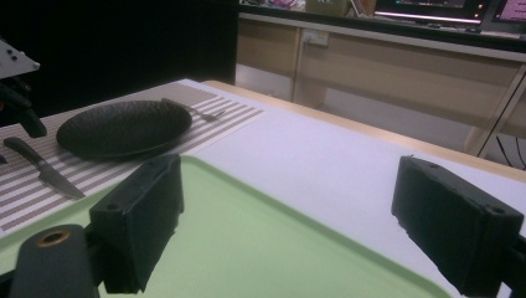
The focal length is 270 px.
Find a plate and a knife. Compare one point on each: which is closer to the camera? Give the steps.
Plate: pixel (123, 127), depth ≈ 47.7 cm
Knife: pixel (40, 168), depth ≈ 37.1 cm
Depths: 37.1 < 47.7
Answer: knife
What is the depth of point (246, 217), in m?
0.319
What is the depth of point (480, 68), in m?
1.343
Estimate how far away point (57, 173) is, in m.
0.362
